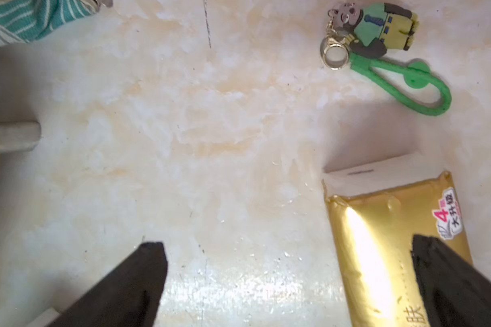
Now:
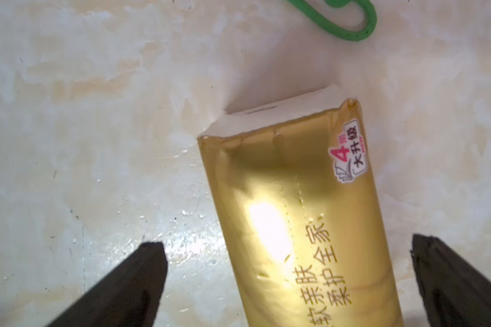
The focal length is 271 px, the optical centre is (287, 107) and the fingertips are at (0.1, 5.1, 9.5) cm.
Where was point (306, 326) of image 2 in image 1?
out of view
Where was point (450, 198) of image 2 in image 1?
out of view
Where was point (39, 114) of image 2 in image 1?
[185, 167]
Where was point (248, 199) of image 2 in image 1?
[367, 247]
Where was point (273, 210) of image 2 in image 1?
[388, 258]
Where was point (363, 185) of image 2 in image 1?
[460, 243]
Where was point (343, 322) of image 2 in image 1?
out of view
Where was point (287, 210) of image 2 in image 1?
[400, 258]
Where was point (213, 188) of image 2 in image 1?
[336, 236]
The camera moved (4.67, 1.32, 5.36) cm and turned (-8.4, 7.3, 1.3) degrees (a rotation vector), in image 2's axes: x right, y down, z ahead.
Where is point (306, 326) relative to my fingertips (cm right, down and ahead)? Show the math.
Same point in image 1: out of view, so can't triangulate
Estimated depth ≈ 13.2 cm
Right of the camera ≈ 0.9 cm
Down from the camera ≈ 10.0 cm
Offset = (right, down, depth) - fingertips = (0.9, 10.0, 13.2) - (0.1, 5.1, 9.5) = (0.8, 4.9, 3.7) cm
Between the fingers? no
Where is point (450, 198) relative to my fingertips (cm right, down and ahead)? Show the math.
Same point in image 1: out of view, so can't triangulate
Estimated depth ≈ 21.7 cm
Right of the camera ≈ 13.1 cm
Down from the camera ≈ 6.8 cm
Offset = (right, down, depth) - fingertips = (13.1, 6.8, 21.7) - (0.1, 5.1, 9.5) = (13.0, 1.7, 12.2) cm
Between the fingers? no
